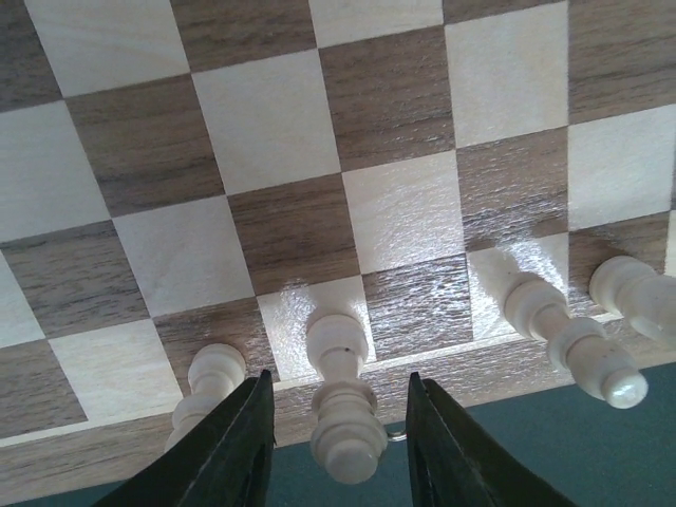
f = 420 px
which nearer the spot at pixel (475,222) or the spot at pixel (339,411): the spot at pixel (339,411)
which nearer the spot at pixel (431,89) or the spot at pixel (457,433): the spot at pixel (457,433)
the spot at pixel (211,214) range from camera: 109mm
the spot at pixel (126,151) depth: 102mm
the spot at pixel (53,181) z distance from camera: 103mm
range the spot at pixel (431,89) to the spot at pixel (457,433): 79mm
